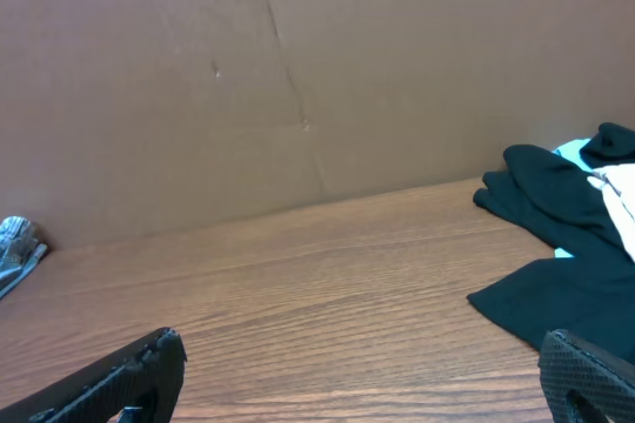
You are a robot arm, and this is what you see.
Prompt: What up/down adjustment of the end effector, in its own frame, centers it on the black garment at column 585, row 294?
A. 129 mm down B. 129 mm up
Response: A.

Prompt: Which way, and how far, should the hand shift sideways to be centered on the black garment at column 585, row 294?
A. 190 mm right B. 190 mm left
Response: A.

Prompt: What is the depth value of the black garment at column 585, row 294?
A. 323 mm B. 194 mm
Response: A.

